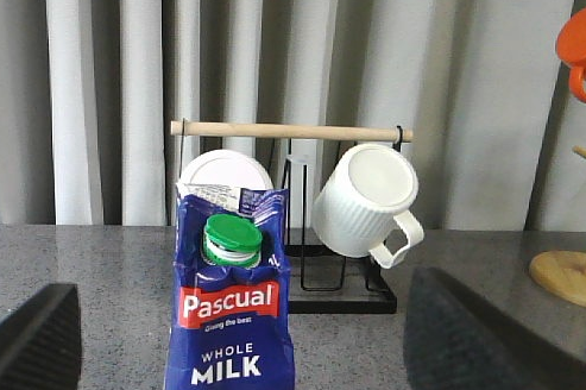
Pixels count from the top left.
Looking down the gripper's axis, the fingertips are behind the cup @ (x=367, y=195) by 0.389m.
The side offset from the fingertips to the cup @ (x=367, y=195) works out to 0.107m right.
